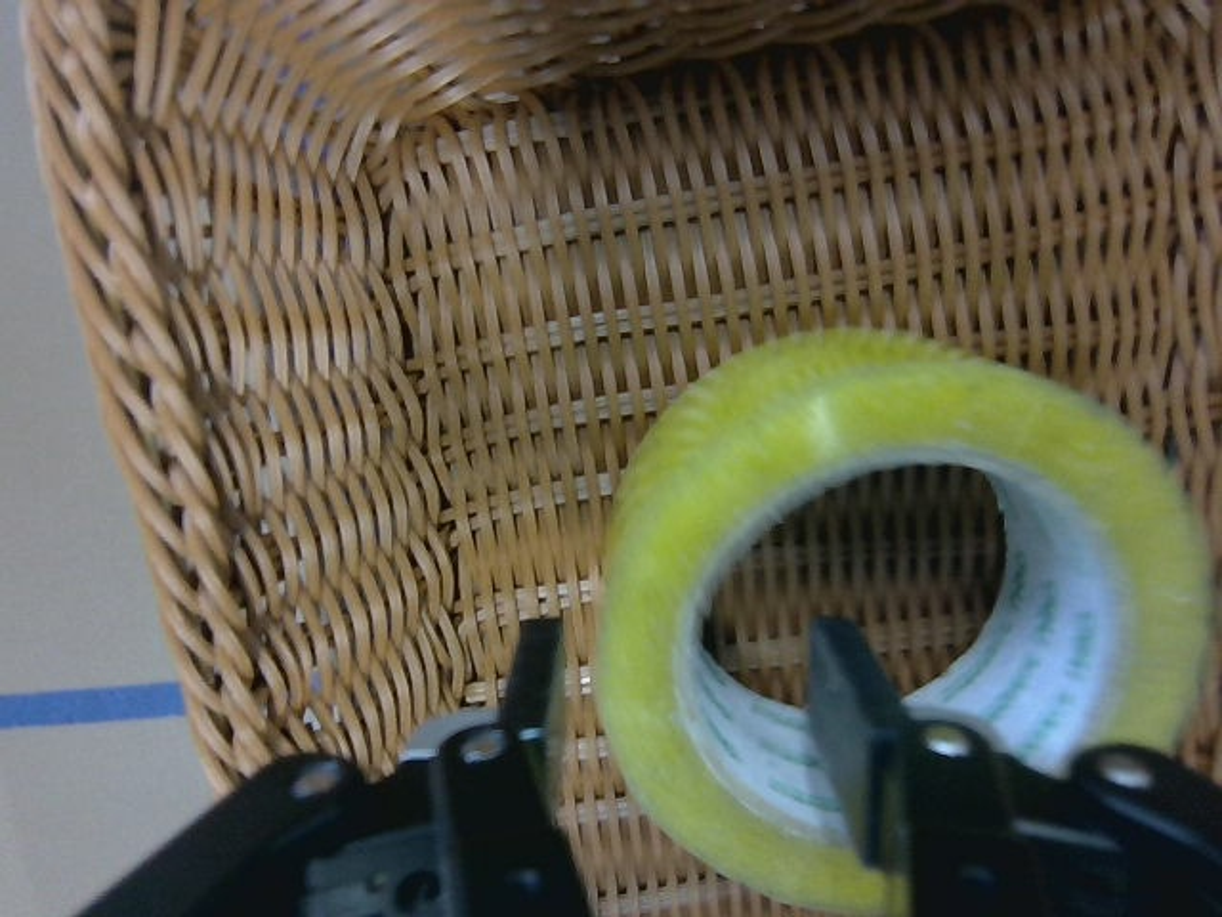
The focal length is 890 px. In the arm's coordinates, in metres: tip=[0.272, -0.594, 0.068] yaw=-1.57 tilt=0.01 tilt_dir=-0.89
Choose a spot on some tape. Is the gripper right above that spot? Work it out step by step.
Tape: pixel (919, 440)
Spot straight below the gripper: (691, 672)
Offset right in the picture ~ 0.037 m
Offset up in the picture ~ 0.043 m
Picture right, in the arm's axes = (cos(yaw), sin(yaw)) = (cos(-1.57), sin(-1.57)) = (0.001, -1.000)
Picture up, in the arm's axes = (-sin(yaw), cos(yaw)) = (1.000, 0.001)
Move = offset right * picture right + offset up * picture up = 0.037 * (0.001, -1.000) + 0.043 * (1.000, 0.001) = (0.043, -0.037) m
New position = tip + move = (0.272, -0.594) + (0.043, -0.037) = (0.315, -0.631) m
Length of the move = sqrt(0.043**2 + (-0.037)**2) = 0.057 m
Lined up (within 0.02 m)? 0.057 >= 0.02, so no
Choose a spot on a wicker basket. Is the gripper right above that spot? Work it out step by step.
Wicker basket: pixel (287, 480)
Spot straight below the gripper: (691, 672)
Offset right in the picture ~ -0.078 m
Offset up in the picture ~ 0.031 m
Picture right, in the arm's axes = (cos(yaw), sin(yaw)) = (cos(-1.57), sin(-1.57)) = (0.001, -1.000)
Picture up, in the arm's axes = (-sin(yaw), cos(yaw)) = (1.000, 0.001)
Move = offset right * picture right + offset up * picture up = -0.078 * (0.001, -1.000) + 0.031 * (1.000, 0.001) = (0.031, 0.078) m
New position = tip + move = (0.272, -0.594) + (0.031, 0.078) = (0.303, -0.516) m
Length of the move = sqrt(0.031**2 + 0.078**2) = 0.084 m
Lined up (within 0.02 m)? 0.084 >= 0.02, so no
